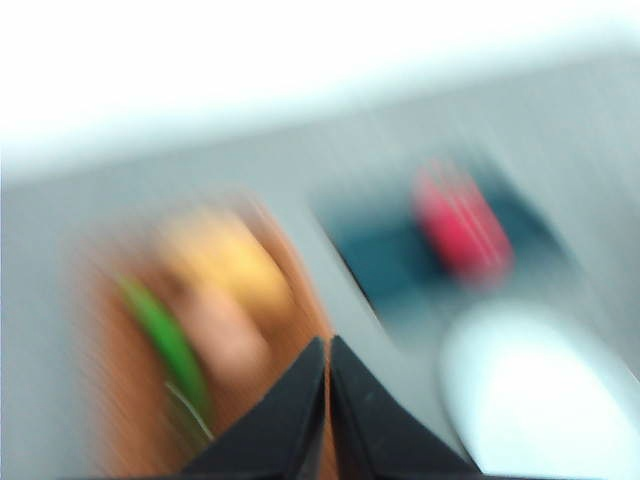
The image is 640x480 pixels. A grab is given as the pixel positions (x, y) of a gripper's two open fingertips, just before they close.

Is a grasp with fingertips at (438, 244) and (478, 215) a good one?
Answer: Yes

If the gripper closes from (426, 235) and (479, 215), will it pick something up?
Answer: Yes

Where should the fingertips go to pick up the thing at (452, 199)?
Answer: [[422, 214], [492, 228]]

